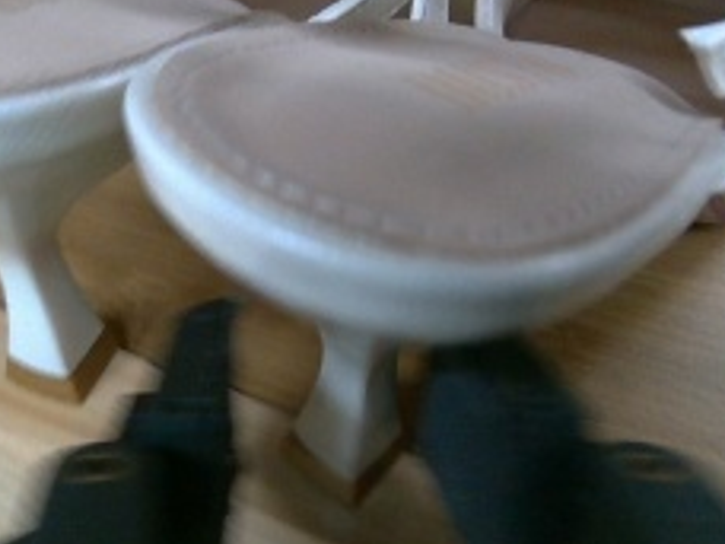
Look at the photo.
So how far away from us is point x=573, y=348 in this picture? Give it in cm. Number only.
13.8
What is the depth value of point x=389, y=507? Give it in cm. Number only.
11.6
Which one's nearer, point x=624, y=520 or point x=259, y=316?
point x=624, y=520
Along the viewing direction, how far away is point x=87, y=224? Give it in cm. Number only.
15.4
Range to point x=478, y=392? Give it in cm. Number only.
8.1
